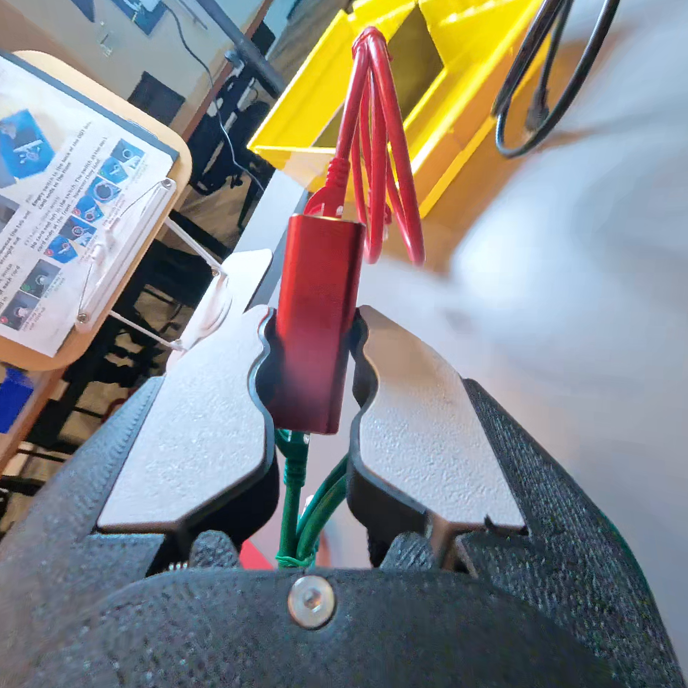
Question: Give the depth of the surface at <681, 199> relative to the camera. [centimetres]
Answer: 23.1 cm

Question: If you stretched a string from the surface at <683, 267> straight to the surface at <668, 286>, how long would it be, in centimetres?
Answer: 1.2 cm

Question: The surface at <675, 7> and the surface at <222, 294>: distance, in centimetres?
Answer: 54.0 cm

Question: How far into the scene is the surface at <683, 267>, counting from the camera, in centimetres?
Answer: 21.5 cm

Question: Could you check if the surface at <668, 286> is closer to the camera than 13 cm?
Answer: no

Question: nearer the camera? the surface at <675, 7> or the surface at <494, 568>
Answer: the surface at <494, 568>

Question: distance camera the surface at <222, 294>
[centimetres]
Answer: 57.9 cm

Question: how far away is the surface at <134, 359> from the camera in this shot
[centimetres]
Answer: 229.4 cm

